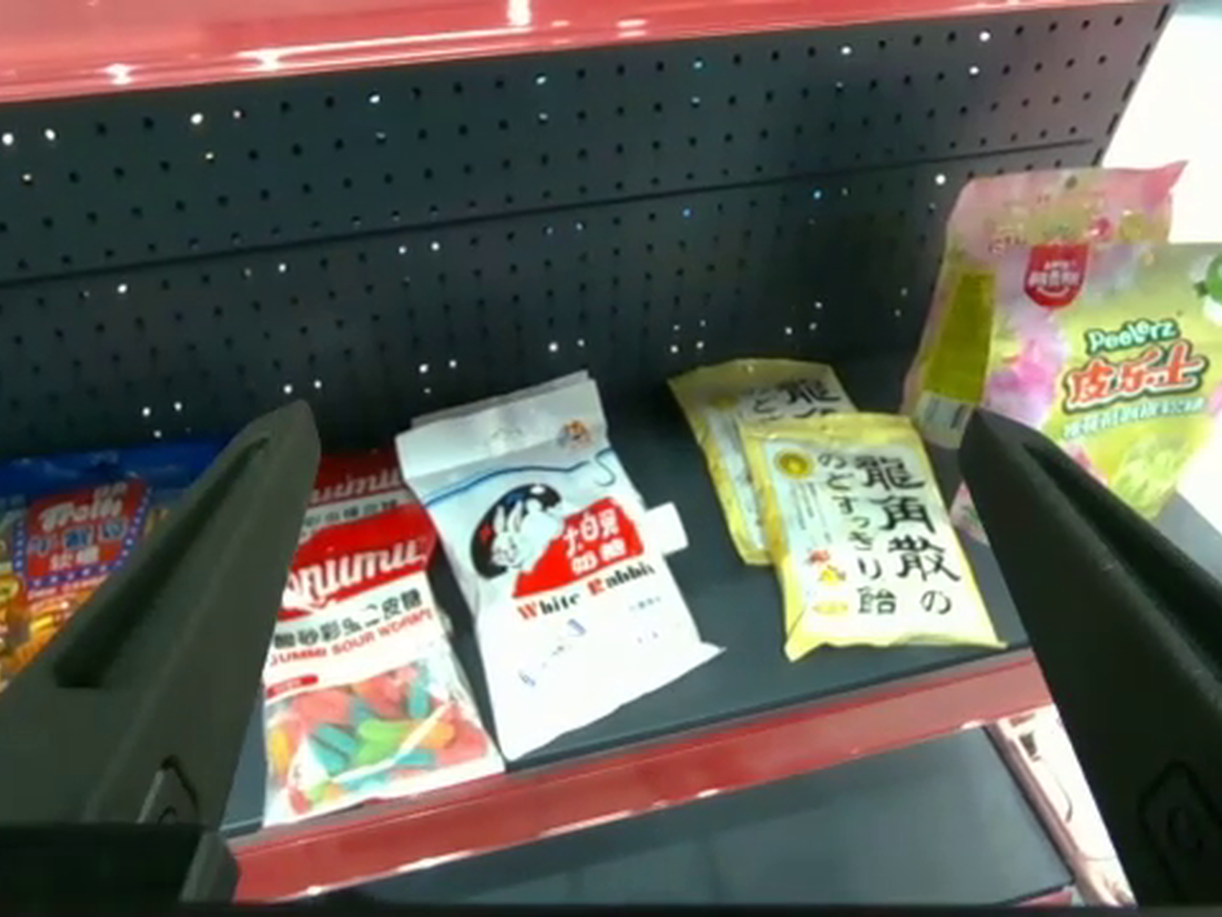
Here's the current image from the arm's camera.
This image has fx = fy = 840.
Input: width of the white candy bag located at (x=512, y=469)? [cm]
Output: 12.7 centimeters.
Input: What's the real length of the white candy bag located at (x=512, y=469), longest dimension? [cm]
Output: 21.3 centimeters.
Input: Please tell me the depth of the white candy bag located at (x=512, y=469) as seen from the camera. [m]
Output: 0.548 meters.
